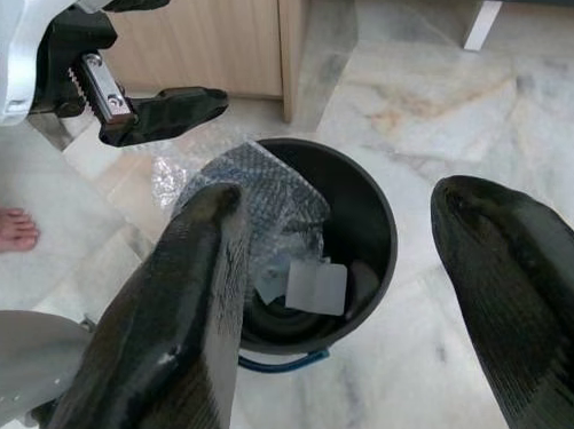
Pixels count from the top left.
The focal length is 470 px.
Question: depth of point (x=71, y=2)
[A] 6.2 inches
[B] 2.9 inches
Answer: A

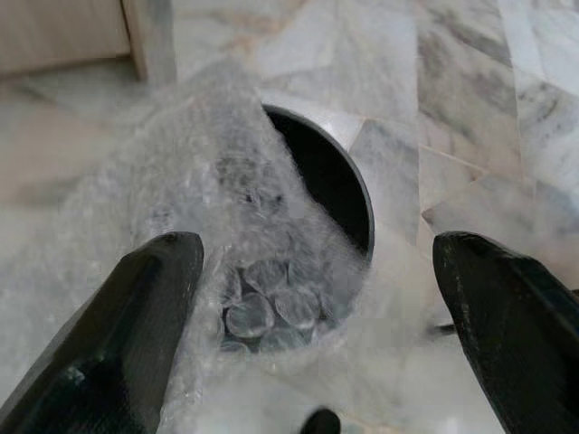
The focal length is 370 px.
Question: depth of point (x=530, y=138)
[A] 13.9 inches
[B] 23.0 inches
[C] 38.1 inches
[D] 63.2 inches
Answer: C

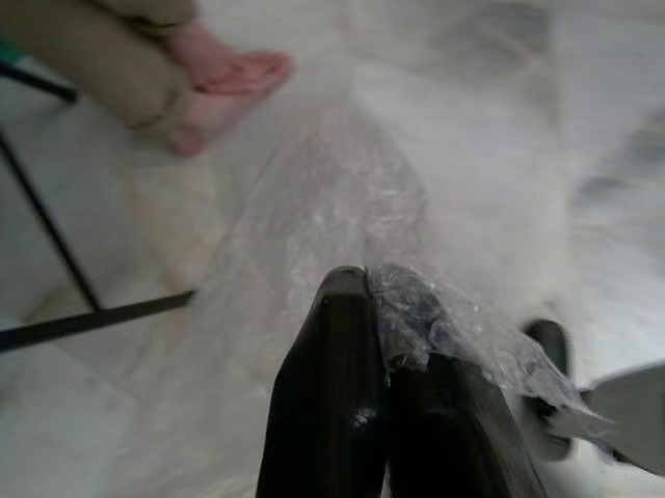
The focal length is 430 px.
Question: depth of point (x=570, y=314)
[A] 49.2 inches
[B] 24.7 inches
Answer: B

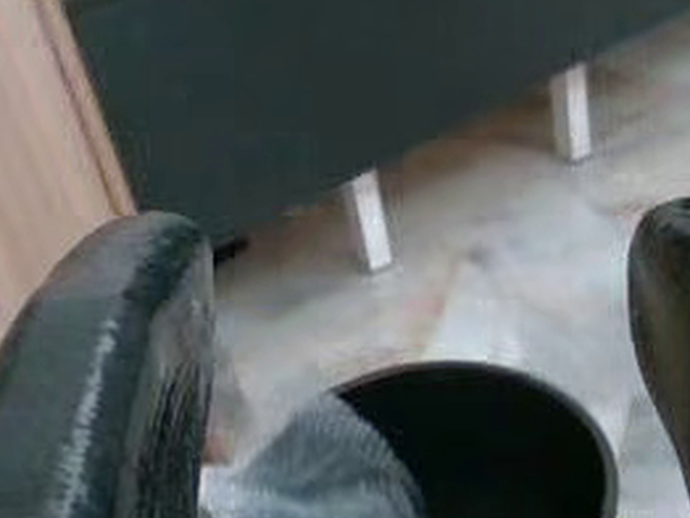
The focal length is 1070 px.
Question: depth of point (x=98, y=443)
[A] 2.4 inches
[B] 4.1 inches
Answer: A

